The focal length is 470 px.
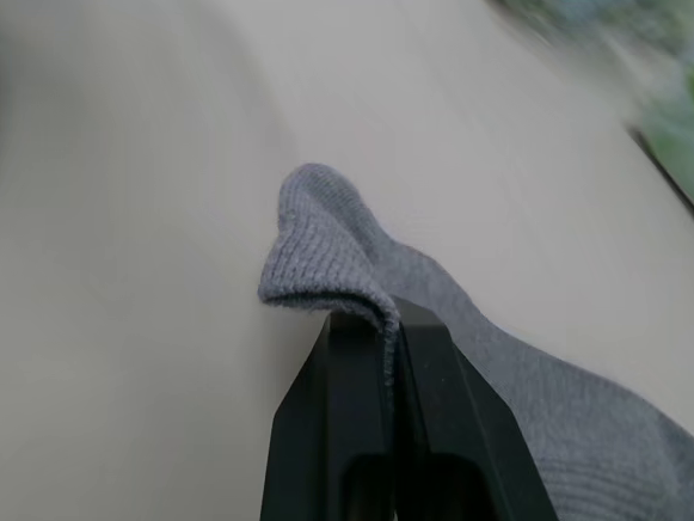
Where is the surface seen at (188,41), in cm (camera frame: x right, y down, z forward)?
(-6.3, -8.7, 18.3)

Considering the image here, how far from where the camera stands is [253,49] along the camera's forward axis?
0.198 m

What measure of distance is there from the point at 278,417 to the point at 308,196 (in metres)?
0.060

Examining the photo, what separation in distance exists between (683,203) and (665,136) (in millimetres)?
49

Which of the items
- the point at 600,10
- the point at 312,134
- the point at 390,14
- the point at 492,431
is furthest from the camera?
the point at 600,10

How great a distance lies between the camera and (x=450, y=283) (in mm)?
158

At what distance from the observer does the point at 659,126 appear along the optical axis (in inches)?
13.20

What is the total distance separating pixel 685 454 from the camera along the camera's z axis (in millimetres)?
168

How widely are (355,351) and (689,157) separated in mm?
359

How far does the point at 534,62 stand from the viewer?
13.34 inches

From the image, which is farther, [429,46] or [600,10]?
[600,10]

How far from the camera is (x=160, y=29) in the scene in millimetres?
179

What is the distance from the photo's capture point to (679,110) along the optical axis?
0.327 m

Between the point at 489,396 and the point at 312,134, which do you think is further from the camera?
the point at 312,134

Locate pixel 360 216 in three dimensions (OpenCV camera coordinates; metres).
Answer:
(0.003, -0.012, 0.129)

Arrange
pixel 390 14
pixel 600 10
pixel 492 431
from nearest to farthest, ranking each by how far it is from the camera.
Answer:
pixel 492 431 → pixel 390 14 → pixel 600 10

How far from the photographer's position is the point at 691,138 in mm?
323

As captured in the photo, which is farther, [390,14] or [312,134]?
[390,14]

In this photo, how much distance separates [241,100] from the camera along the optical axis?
179 mm

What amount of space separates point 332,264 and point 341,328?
11mm

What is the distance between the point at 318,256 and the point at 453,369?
0.093 feet

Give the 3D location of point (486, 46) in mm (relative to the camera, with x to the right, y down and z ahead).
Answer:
(94, -145, 317)

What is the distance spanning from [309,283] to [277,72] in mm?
153
